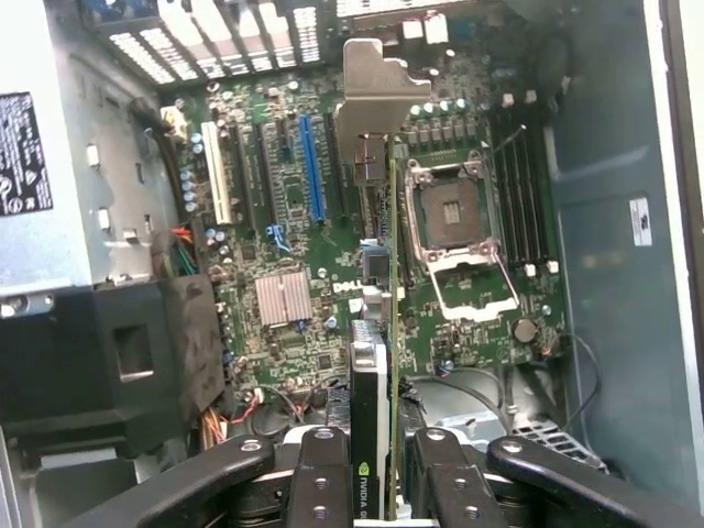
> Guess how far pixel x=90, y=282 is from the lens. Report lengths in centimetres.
About 23.6 cm.
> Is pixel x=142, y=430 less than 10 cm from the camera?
No.
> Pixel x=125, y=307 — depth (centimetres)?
About 24.7 cm.
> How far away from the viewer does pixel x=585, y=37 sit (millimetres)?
About 303 mm.
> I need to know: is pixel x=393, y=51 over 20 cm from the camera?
Yes.
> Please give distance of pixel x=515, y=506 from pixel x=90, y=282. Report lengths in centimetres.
About 23.3 cm.
